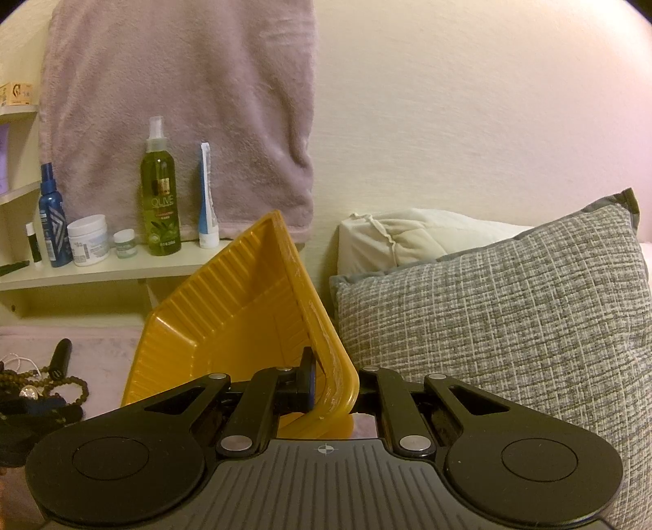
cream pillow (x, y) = x=407, y=236
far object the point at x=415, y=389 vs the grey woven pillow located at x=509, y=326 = grey woven pillow located at x=509, y=326
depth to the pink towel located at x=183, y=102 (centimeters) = 31
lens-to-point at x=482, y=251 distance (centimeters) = 30
